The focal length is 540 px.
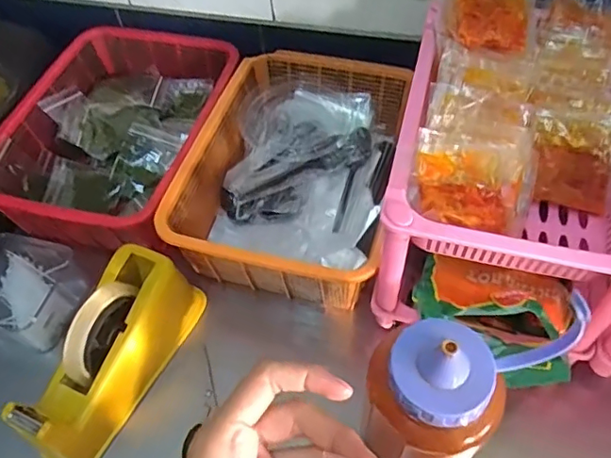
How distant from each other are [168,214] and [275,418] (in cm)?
31.7

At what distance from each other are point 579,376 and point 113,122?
0.611m

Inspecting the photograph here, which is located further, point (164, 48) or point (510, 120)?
point (164, 48)

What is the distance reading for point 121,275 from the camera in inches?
20.26

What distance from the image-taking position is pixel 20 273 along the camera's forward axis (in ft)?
2.005

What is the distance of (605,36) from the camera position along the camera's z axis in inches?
20.20

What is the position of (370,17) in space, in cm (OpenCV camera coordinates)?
(7.2, -23.5, 60.5)

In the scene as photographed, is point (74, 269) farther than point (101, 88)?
No

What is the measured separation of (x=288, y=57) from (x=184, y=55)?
0.142 m

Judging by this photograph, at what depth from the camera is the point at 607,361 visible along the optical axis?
48.1cm

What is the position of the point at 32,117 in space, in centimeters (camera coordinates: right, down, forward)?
(-32.5, -13.3, 64.9)

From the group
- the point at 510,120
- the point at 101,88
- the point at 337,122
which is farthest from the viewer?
the point at 101,88

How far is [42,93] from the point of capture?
0.671m

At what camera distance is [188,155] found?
0.574 meters

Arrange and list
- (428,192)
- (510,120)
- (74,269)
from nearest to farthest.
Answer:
1. (428,192)
2. (510,120)
3. (74,269)

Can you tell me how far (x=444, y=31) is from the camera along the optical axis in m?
0.512

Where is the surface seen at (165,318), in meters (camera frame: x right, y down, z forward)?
(-0.134, 0.085, 0.522)

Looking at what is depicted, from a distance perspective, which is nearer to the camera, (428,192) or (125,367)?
(428,192)

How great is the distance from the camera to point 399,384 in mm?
305

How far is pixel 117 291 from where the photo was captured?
0.484 metres

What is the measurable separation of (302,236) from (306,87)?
0.209 meters

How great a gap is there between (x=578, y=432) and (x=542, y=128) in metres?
0.317

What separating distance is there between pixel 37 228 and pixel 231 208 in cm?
23.3
